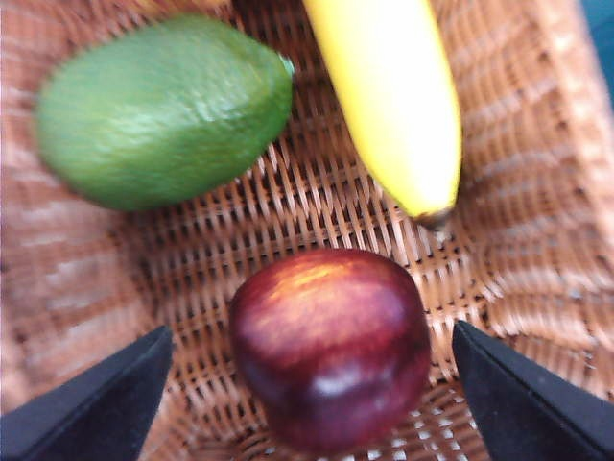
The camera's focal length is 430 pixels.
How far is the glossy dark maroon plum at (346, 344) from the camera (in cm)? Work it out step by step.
Actual size ≈ 6.0 cm
Edge pixels: (244, 379), (425, 318)
Size in the image = sqrt((425 - 244)^2 + (379 - 318)^2) = 191 px
Depth = focal length * actual size / size in the image = 430 * 6.0 / 191 = 13.5 cm
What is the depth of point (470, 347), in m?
0.108
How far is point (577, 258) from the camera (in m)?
0.135
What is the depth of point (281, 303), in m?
0.130
